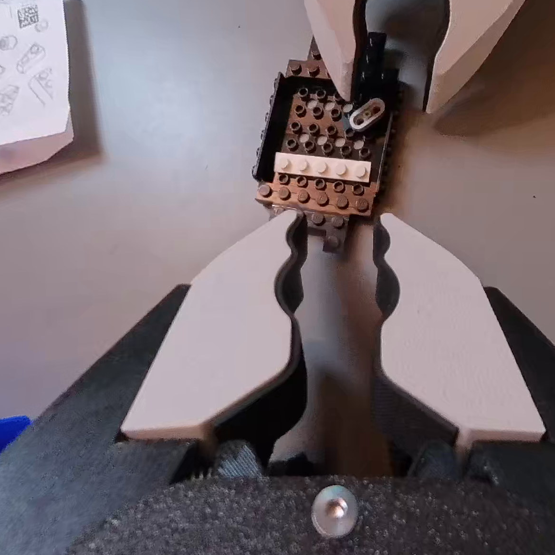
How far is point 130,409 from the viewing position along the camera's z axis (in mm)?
72

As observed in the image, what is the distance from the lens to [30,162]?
0.202m

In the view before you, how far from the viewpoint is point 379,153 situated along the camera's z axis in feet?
0.486

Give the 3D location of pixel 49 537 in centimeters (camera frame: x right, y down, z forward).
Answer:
(-2.8, 3.3, 5.8)

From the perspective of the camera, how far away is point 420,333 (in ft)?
0.254

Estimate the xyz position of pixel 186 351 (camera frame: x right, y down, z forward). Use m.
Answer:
(-0.016, 0.014, 0.081)

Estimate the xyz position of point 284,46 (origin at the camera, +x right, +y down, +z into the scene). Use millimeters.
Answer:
(5, -108, 172)

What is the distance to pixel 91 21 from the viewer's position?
208mm

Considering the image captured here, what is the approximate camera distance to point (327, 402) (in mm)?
148

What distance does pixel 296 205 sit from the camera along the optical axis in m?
0.154

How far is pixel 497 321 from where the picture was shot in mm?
77

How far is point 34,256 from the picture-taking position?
0.198 meters
